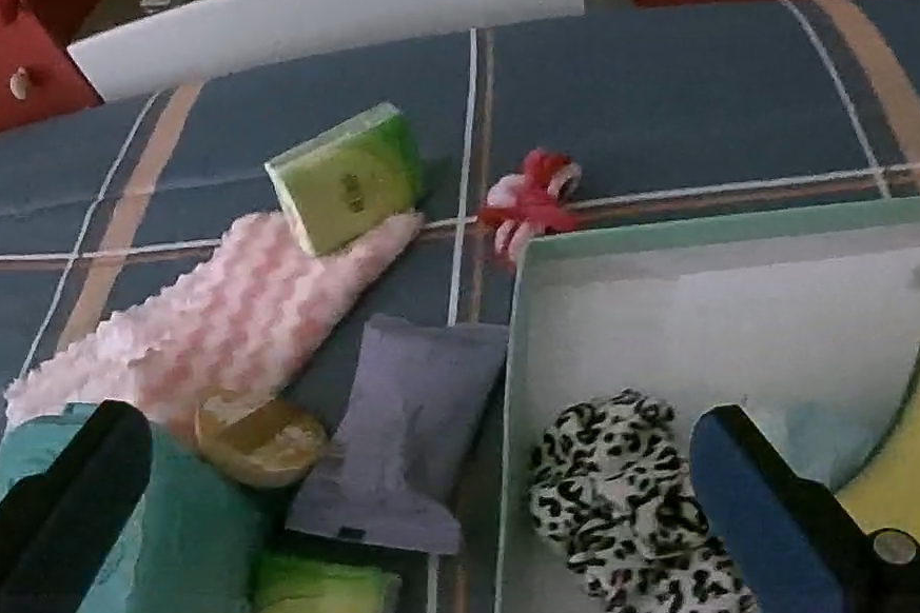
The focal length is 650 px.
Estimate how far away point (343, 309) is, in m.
0.275
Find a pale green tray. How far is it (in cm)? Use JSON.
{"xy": [771, 233], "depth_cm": 22.0}
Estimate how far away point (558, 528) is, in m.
0.177
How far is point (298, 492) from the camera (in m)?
0.211
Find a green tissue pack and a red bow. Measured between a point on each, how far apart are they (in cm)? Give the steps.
Green tissue pack: at (345, 192), depth ≈ 27.8 cm
Red bow: at (533, 201), depth ≈ 26.0 cm
Offset across the image ≈ 7.8 cm
Depth offset = 27.8 − 26.0 = 1.8 cm
Straight-line distance = √(offset across the image² + depth offset²) = √(7.8² + 1.8²) = 8.0 cm
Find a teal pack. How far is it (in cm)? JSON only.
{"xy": [159, 549], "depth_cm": 15.1}
